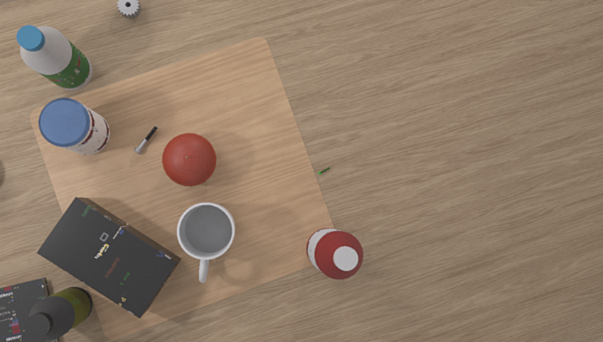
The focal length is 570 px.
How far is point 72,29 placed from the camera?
2.906 feet

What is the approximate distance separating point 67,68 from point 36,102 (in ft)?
0.41

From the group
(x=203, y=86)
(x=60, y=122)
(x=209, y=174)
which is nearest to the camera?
(x=60, y=122)

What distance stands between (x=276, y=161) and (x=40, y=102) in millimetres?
369

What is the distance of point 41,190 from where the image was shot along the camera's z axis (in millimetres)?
866

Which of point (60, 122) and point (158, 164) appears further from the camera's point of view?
point (158, 164)

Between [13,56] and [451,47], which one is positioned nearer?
[13,56]

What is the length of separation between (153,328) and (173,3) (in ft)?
1.65

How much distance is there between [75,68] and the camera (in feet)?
2.65

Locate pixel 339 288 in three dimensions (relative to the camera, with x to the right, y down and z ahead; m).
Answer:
(0.060, 0.184, 0.901)

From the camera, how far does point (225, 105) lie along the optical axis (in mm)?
901

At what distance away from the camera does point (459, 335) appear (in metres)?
0.92

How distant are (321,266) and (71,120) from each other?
0.38 m

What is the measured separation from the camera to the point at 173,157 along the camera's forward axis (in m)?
0.82

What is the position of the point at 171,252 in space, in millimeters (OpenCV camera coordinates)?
(-198, 123, 869)

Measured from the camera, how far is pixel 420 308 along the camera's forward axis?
91.2 cm

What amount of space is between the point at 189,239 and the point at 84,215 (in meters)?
0.16

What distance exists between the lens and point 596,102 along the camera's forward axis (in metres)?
0.96

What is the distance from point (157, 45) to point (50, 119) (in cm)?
21.8

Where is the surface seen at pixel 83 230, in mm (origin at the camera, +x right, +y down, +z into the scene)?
(-306, 83, 806)

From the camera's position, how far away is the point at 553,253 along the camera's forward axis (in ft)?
3.08

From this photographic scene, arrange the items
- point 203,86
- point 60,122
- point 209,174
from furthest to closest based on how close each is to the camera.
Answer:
point 203,86 > point 209,174 > point 60,122
